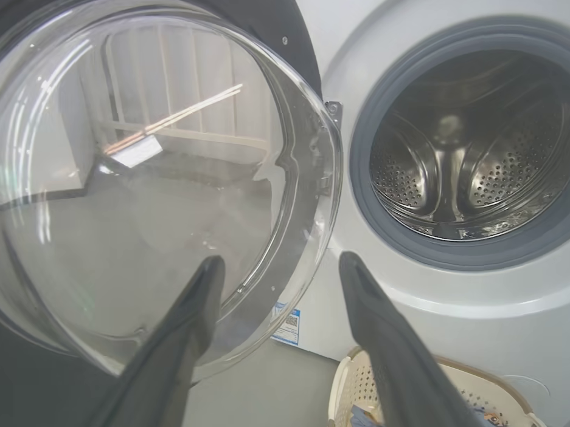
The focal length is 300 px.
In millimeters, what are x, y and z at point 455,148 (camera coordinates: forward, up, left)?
(701, 153, -406)

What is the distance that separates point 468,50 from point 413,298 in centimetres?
37.2

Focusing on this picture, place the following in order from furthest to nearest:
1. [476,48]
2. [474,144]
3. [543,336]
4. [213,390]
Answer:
[474,144] > [213,390] > [543,336] > [476,48]

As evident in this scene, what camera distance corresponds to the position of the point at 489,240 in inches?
17.40

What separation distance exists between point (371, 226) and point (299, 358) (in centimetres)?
35.5

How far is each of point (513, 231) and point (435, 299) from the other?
15.8 centimetres

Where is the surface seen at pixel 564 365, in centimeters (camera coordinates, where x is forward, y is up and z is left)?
(43.2, -24.0, -44.4)

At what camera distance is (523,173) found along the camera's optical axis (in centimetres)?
66.7

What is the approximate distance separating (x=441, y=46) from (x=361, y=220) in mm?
258

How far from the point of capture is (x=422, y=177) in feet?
2.468

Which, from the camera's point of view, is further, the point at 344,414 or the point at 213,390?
the point at 213,390

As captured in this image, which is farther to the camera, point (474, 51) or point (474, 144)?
point (474, 144)

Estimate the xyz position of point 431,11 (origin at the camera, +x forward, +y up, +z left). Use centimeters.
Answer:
(35.4, 24.0, -17.4)

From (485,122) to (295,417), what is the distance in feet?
2.414

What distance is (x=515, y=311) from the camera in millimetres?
433

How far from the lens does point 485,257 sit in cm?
43.4

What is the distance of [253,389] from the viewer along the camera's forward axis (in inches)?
22.72

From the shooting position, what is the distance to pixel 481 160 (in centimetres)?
69.0

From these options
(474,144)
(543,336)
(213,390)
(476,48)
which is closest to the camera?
(476,48)

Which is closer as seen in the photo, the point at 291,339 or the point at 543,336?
the point at 543,336

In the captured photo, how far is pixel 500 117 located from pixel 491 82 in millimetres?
78

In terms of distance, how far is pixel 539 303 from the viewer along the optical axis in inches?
16.48

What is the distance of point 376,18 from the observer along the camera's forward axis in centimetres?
37.3
